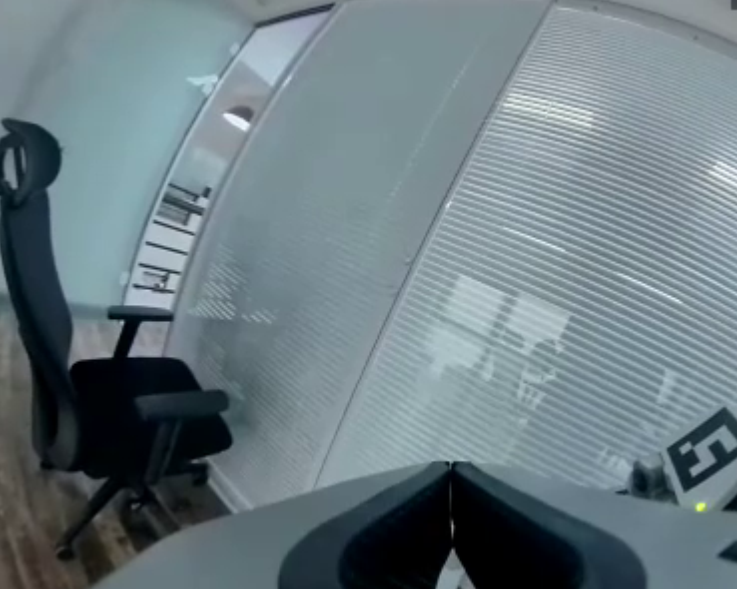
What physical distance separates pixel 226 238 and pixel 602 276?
144.4 cm

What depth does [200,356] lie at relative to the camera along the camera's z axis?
4.398 ft

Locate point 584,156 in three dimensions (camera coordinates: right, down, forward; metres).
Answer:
(0.560, -0.392, 0.645)

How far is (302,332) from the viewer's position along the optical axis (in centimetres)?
102.7

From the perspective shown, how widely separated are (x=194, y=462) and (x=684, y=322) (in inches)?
70.35

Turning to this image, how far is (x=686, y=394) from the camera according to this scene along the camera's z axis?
424mm

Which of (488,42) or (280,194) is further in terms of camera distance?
(280,194)

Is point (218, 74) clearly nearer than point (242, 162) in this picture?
No

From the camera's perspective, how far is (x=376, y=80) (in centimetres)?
108.6

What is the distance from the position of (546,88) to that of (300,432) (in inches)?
53.77

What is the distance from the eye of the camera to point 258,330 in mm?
1149

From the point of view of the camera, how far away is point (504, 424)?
642 mm

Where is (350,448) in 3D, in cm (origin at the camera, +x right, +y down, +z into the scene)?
(-6.8, 46.0, 85.4)

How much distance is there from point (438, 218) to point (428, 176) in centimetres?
15.1

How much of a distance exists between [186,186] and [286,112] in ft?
4.50

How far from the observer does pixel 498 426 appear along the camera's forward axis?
2.128 feet

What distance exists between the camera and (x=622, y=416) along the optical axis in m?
0.50

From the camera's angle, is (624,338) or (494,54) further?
(494,54)

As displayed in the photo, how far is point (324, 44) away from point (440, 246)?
133.0cm

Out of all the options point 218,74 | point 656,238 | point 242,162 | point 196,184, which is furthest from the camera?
point 196,184

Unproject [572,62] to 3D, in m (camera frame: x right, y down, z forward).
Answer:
(0.603, -0.776, 0.698)

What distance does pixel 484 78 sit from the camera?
847 mm

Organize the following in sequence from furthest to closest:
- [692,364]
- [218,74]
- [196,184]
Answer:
[196,184]
[218,74]
[692,364]
